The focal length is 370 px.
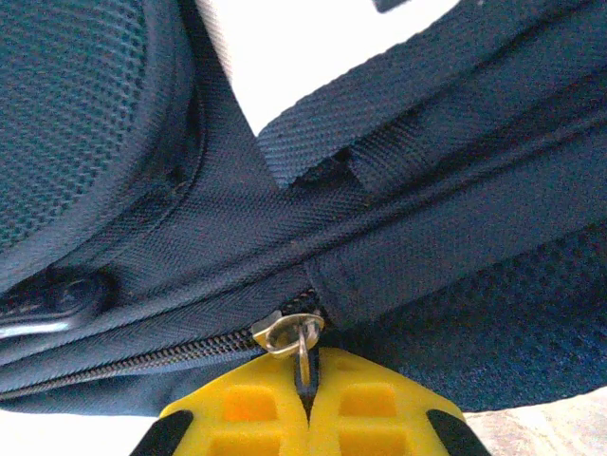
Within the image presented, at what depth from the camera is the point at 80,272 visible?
0.092 m

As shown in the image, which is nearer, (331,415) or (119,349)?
(331,415)

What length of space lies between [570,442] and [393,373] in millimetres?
105

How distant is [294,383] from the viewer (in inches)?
2.90

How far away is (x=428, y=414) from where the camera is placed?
62 millimetres

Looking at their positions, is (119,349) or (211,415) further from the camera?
(119,349)

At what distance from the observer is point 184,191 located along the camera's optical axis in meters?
0.088

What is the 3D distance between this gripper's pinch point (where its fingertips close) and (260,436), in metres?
0.036

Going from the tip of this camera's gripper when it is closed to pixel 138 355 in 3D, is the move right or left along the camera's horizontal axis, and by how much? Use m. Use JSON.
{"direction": "left", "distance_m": 0.043}

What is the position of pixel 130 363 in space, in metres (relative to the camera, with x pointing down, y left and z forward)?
(0.035, 0.045, 0.094)

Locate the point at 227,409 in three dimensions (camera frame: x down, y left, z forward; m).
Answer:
(0.035, 0.015, 0.070)

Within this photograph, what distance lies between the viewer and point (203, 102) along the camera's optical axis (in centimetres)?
8.5

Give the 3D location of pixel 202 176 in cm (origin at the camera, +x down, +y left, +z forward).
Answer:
(-1.2, 2.4, 8.7)

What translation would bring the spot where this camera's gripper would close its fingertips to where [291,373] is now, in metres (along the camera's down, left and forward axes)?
(-0.005, 0.004, -0.016)

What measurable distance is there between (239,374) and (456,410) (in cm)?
4.2

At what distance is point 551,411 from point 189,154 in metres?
0.150

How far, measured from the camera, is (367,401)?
0.236ft

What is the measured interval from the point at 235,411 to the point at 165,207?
4.8 centimetres

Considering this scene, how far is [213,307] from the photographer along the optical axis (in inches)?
3.50

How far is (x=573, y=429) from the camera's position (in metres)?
0.130

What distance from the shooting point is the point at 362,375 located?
76 mm

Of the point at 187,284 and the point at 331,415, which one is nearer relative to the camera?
the point at 331,415

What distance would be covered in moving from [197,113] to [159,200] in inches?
0.87

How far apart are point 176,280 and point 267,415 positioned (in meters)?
0.040
